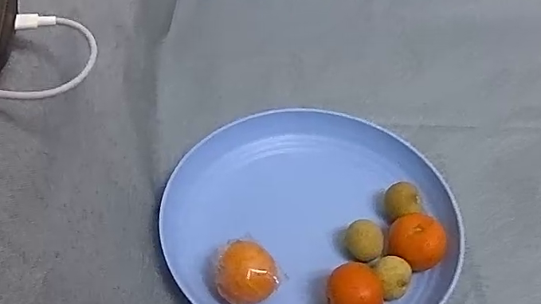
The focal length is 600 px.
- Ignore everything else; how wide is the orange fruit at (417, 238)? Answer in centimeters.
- 3.9 cm
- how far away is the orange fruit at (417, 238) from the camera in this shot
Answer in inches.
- I'd estimate 14.8 in.
